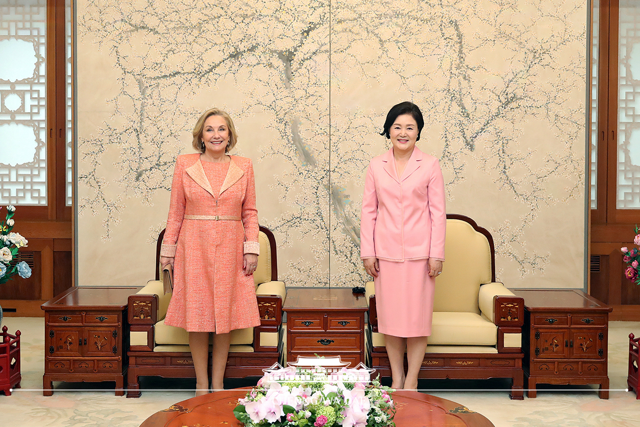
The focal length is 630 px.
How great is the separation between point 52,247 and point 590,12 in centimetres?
458

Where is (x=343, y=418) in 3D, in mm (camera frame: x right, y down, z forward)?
(65, 573, 1761)

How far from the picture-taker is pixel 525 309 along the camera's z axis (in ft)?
11.2

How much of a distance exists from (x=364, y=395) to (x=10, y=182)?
14.4ft

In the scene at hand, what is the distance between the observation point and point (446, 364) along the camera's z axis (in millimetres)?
3359

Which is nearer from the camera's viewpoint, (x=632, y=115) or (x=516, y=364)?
(x=516, y=364)

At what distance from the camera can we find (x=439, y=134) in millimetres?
4688

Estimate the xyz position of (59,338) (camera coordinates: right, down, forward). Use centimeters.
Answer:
(-141, 67, 339)

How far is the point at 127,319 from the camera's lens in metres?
3.47

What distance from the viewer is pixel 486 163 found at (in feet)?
15.4

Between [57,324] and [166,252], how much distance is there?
81cm

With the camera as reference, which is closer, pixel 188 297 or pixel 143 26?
pixel 188 297

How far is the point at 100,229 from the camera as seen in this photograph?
15.6 feet

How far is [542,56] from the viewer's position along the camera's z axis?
15.2ft

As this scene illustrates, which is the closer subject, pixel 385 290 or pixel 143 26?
pixel 385 290

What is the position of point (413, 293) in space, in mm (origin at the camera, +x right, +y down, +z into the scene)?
(462, 394, 3105)

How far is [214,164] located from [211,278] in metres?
0.57

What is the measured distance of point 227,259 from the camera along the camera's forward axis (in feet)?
10.2

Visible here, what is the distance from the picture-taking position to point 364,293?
12.4 ft

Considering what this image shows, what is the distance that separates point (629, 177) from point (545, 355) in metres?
2.35

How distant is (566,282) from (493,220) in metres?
0.71
